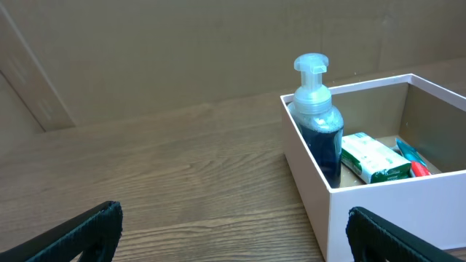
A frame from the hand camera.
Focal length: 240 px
Q1. Looking at the gripper, is the packet near (375, 158) off to its left or its right? Tell me briefly.
A1. Easy: right.

Q2. Would lining up on the bottle near (317, 116) mean heading right?
A2. Yes

Q3. What's the straight-line gap from fingertip to the container near (313, 181)? Tell me briefly.
A3. That's about 14.5 centimeters.

